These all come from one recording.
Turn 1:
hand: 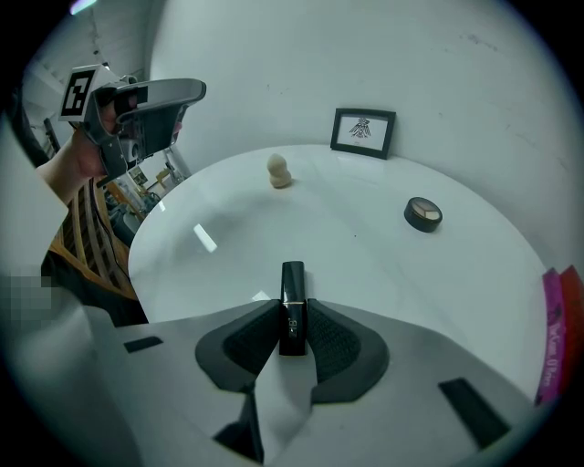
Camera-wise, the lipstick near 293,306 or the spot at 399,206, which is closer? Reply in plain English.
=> The lipstick near 293,306.
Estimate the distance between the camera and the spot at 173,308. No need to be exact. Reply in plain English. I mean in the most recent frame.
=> Estimated at 12 cm.
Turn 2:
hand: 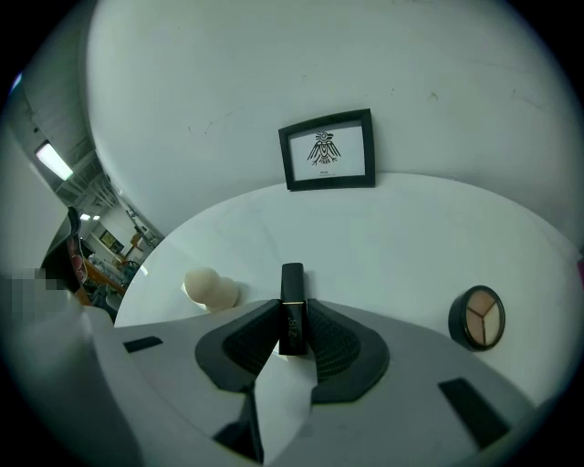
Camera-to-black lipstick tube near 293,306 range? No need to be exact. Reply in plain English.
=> About 11 cm.
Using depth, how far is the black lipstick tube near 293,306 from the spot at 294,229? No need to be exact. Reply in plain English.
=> Approximately 10 cm.
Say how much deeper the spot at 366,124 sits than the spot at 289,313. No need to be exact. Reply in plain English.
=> Something like 5 cm.
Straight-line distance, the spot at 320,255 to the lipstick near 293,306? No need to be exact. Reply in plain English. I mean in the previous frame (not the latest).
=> Close to 6 cm.
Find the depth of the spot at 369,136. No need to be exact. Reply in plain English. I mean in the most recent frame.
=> 16 cm.
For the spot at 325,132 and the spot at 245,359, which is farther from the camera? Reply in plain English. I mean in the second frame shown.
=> The spot at 325,132, I'd say.
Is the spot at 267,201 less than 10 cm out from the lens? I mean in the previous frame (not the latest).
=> no
